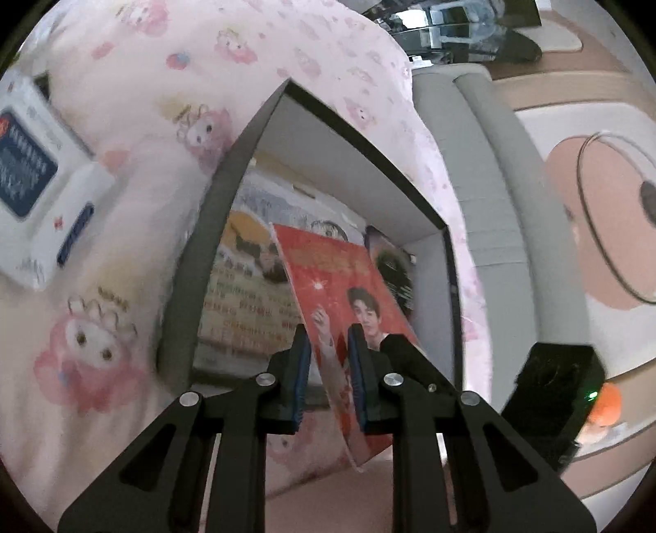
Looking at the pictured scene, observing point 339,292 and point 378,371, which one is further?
point 339,292

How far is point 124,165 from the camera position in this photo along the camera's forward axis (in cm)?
13.2

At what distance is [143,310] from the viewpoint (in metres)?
0.135

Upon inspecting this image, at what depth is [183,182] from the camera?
0.182m

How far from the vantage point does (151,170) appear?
155mm

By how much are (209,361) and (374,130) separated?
497 mm

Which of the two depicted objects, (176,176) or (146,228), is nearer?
(146,228)

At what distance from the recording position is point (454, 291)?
1.002 ft

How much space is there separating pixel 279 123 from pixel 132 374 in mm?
243

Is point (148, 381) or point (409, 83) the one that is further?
point (409, 83)

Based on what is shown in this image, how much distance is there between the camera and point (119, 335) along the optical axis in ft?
0.378

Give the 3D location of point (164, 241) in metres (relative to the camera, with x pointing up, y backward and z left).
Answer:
(0.020, -0.160, 0.120)

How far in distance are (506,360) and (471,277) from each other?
0.899 feet

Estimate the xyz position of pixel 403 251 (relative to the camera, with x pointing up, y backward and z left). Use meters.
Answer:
(0.023, -0.352, -0.112)

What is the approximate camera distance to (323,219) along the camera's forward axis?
24.9cm

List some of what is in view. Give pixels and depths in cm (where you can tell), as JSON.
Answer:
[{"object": "open black box", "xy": [213, 229]}, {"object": "red printed card", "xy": [349, 303], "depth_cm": 14.4}, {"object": "yellow-green card", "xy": [245, 303], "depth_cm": 16.8}, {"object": "pink cartoon-print bedspread", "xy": [122, 229], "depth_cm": 13.0}, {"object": "white wipes pack", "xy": [37, 176]}]

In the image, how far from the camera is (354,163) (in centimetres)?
25.5

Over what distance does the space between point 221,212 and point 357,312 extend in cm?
9.2
